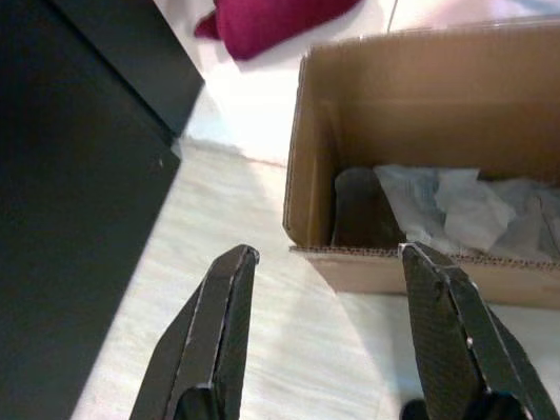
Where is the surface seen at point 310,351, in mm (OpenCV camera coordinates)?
(48, 222, 673)

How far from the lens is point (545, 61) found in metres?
0.355

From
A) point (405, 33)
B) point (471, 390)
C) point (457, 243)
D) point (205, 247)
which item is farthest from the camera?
point (205, 247)

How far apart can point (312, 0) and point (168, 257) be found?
0.545 metres

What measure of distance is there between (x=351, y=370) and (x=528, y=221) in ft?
1.098

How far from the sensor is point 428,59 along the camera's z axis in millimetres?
374

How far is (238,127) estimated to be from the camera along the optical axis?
83.8 cm

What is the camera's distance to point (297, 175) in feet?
1.186

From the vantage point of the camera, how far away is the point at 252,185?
79.3 cm

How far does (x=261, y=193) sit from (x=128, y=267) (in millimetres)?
268

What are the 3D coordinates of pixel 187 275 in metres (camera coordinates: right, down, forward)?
(-0.161, 0.115, 0.761)

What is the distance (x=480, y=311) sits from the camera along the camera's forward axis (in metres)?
0.076

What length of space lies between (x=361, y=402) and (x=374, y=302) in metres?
0.150

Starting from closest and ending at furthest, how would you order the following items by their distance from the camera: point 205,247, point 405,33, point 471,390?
point 471,390 → point 405,33 → point 205,247

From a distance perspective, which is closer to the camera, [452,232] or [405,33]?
[405,33]

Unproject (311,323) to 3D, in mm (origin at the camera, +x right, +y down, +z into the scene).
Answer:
(50, 182, 685)

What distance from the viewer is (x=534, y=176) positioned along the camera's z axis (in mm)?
560

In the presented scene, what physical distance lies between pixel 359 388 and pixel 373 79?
0.460 meters

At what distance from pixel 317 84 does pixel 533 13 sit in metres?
0.618

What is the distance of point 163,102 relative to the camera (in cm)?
76.4

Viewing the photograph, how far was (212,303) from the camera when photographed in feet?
0.265

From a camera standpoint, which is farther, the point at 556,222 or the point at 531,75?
the point at 556,222

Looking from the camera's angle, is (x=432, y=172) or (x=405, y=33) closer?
(x=405, y=33)
